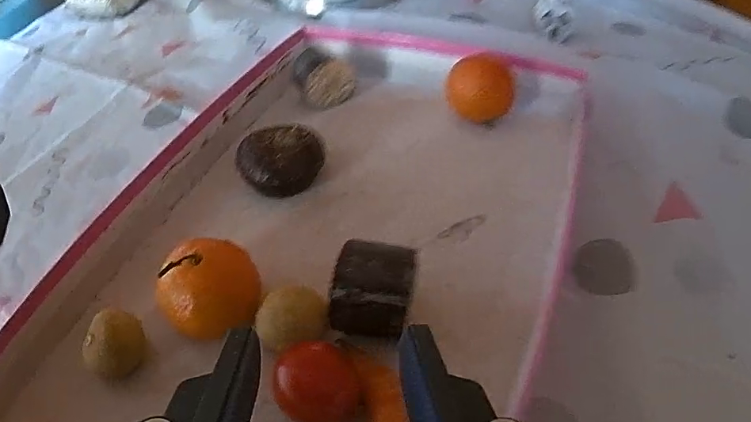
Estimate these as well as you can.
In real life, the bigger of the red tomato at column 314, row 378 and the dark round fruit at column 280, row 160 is the dark round fruit.
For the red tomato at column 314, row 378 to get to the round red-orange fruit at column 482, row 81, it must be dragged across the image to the right.
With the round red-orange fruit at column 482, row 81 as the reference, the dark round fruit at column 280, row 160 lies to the left in the picture.
